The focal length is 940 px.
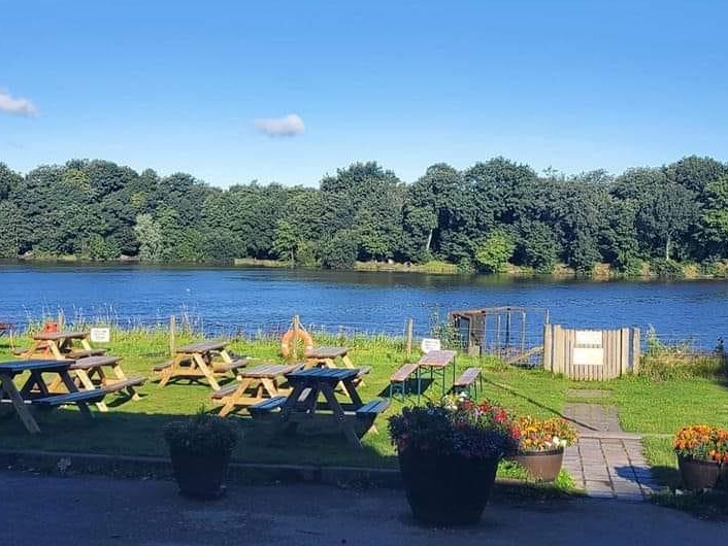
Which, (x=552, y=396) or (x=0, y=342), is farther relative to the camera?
(x=0, y=342)

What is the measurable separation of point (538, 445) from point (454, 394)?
7.09m

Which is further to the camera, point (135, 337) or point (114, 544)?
point (135, 337)

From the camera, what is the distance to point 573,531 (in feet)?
23.3

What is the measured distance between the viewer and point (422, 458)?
699 cm

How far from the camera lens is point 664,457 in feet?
32.6

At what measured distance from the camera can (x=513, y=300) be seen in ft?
188

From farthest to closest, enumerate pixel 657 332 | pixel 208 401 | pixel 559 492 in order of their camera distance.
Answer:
pixel 657 332 → pixel 208 401 → pixel 559 492

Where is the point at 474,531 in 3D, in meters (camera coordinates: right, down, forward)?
(0.81, 1.89, 6.98)

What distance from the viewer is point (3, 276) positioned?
250 feet

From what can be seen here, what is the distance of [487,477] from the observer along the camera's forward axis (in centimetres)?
707

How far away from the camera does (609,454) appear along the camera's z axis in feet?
33.7

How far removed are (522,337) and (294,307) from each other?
26.2 m

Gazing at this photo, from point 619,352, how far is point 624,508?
1139cm

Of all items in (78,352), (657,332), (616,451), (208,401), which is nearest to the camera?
(616,451)

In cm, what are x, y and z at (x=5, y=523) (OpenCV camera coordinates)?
(-268, 188, 709)

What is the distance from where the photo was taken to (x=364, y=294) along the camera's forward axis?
60964 mm

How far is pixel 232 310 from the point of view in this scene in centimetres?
4731

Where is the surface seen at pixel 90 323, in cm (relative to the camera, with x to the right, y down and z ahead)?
(-933, 174, 3214)

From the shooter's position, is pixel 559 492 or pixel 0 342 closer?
pixel 559 492

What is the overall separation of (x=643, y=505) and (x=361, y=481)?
96.6 inches

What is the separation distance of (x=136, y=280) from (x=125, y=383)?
206 feet

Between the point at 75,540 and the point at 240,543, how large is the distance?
1161 mm
